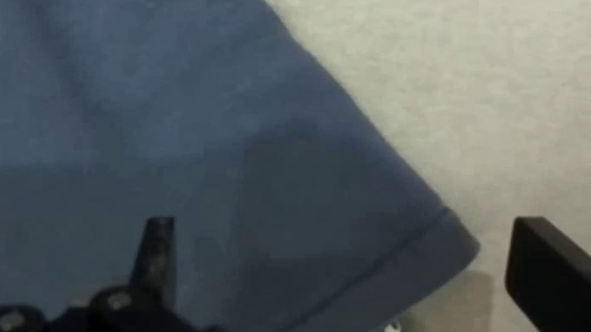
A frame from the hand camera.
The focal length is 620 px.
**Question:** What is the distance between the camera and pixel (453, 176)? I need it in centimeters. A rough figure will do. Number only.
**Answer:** 20

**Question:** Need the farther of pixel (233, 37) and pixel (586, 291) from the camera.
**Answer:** pixel (233, 37)

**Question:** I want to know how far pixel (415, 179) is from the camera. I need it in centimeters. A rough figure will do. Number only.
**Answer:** 19

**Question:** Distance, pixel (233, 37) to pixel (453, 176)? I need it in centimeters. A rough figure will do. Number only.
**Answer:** 8

